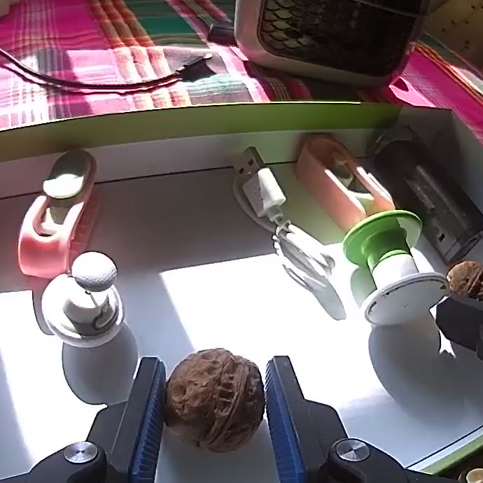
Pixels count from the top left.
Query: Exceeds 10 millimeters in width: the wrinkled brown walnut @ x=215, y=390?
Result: yes
